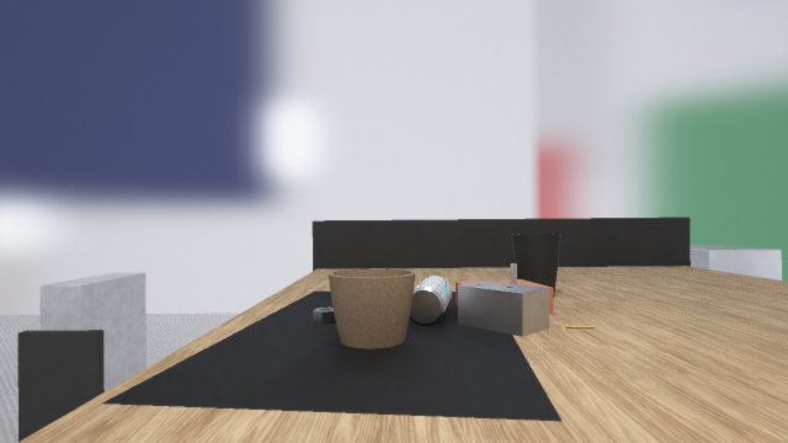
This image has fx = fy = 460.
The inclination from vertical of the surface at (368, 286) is 5°.
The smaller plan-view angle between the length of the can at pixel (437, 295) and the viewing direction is 11°.
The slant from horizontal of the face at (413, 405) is 0°.
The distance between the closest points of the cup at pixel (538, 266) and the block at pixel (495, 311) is 19 cm.
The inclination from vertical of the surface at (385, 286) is 5°.
